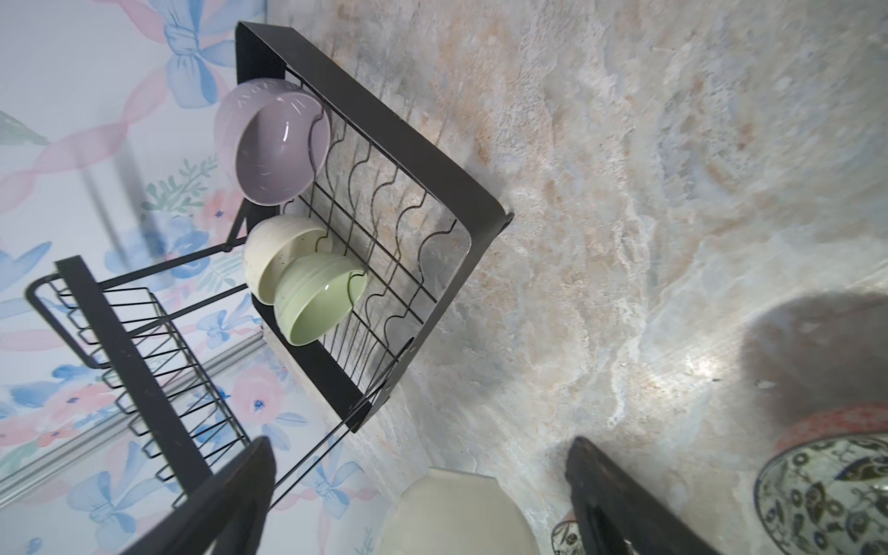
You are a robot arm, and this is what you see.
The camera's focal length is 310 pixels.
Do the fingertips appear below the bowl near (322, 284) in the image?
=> Yes.
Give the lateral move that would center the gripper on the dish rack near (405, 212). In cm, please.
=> My estimate is 2.4 centimetres to the left.
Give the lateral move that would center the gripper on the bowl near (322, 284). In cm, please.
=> My estimate is 11.0 centimetres to the left.
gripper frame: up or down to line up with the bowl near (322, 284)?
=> Go down.
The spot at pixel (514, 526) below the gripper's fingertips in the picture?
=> Yes.
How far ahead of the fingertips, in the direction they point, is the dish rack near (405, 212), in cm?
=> About 26.5 centimetres, forward only.
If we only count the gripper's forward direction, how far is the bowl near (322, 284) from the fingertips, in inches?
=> 8.9 inches more.
